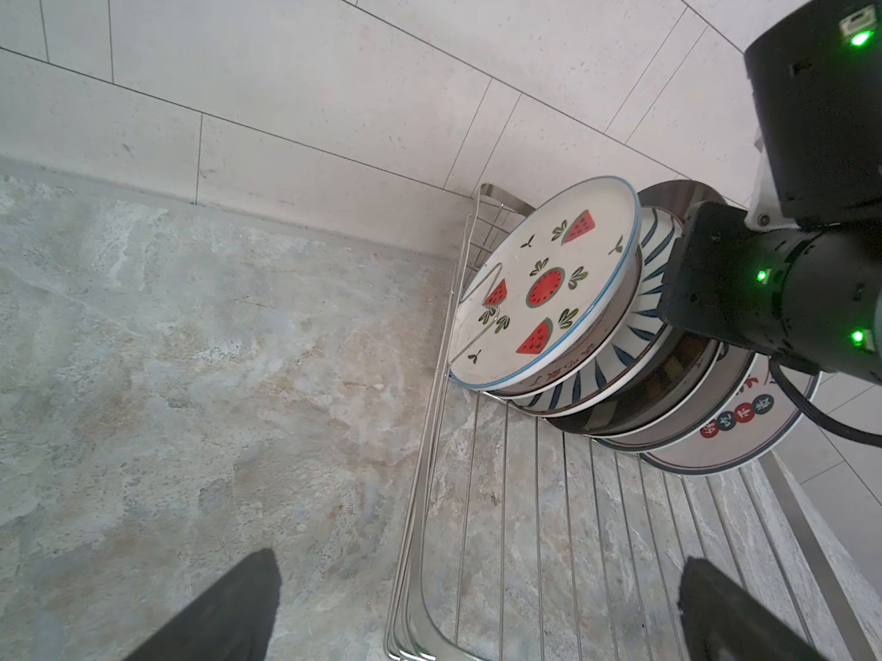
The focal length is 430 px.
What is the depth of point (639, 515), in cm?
41.2
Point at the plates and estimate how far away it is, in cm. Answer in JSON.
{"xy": [548, 279], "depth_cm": 36.3}
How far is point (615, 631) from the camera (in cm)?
32.3
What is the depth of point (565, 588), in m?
0.325
